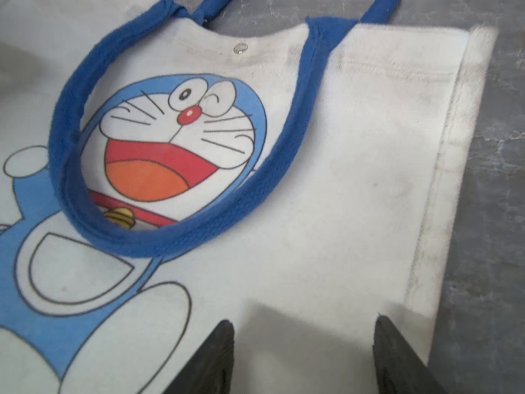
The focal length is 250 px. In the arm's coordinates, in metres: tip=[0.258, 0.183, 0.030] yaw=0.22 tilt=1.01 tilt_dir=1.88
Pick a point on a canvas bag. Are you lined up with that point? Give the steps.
Canvas bag: at (302, 275)
Going straight down, the gripper lands at: (305, 338)
Gap right in the image ≈ 0.000 m
Gap up in the image ≈ 0.023 m
Image right, in the arm's axes = (cos(yaw), sin(yaw)) = (cos(0.22), sin(0.22)) = (0.976, 0.218)
Image up, in the arm's axes = (-sin(yaw), cos(yaw)) = (-0.218, 0.976)
Move = gap right × image right + gap up × image up = 0.000 × (0.976, 0.218) + 0.023 × (-0.218, 0.976) = (-0.005, 0.022) m
Target = tip + move = (0.258, 0.183) + (-0.005, 0.022) = (0.253, 0.205) m
Length of the move = √((-0.005)² + 0.022²) = 0.023 m
Lined up (within 0.02 m)? 0.023 ≥ 0.02, so no
